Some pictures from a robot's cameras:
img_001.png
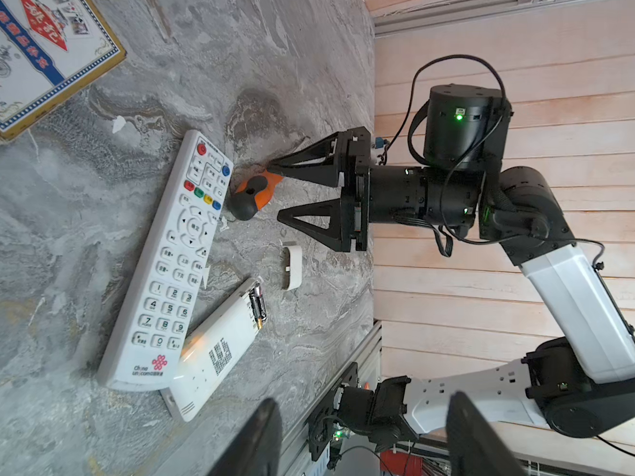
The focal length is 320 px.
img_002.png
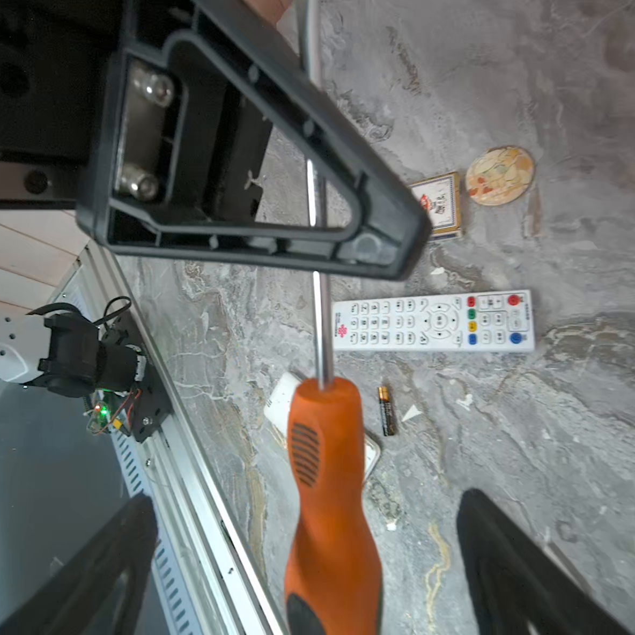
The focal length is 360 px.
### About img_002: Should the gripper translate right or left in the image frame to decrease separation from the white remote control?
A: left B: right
B

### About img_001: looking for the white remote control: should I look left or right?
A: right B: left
B

